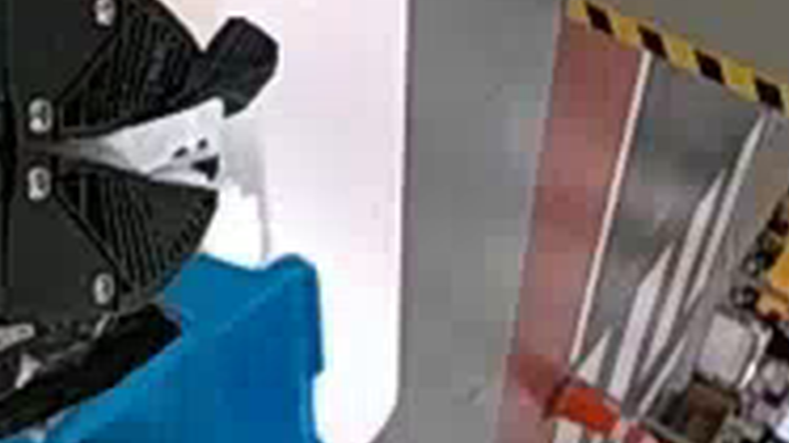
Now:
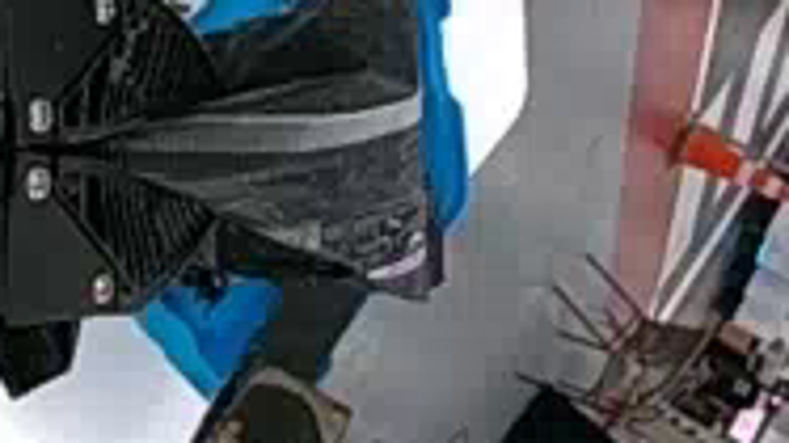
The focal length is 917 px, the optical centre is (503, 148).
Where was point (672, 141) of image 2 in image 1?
[549, 393]
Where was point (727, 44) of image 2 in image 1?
[606, 299]
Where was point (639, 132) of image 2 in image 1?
[516, 384]
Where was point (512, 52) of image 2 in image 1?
[384, 372]
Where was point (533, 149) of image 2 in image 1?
[407, 401]
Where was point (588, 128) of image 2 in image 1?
[465, 379]
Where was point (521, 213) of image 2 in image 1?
out of view
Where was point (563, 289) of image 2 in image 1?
out of view
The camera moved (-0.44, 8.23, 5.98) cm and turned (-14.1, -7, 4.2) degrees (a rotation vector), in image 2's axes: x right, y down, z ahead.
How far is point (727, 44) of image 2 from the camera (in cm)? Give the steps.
Match in image 1: (606, 299)
Lens distortion: small
Corrected for the turn = (606, 299) rotated by (14.1, 7, -4.2) degrees = (723, 60)
Parallax in y = 60 − 44 = 16 px
Pixels from centre = 60 − 148 = -88 px
Depth = (focal length × move down − pixels from centre × move ahead) / parallax = (917 × 8.23 − (-88) × 5.98) / 16 = (7546.91 − (-526.24)) / 16 = 8073.15 / 16 = 504.6 cm
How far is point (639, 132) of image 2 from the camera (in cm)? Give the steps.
Match in image 1: (516, 384)
Lens distortion: small
Corrected for the turn = (516, 384) rotated by (14.1, 7, -4.2) degrees = (636, 149)
Parallax in y = 149 − 132 = 17 px
Pixels from centre = 149 − 148 = 1 px
Depth = (focal length × move down − pixels from centre × move ahead) / parallax = (917 × 8.23 − 1 × 5.98) / 17 = (7546.91 − 5.98) / 17 = 7540.93 / 17 = 443.6 cm
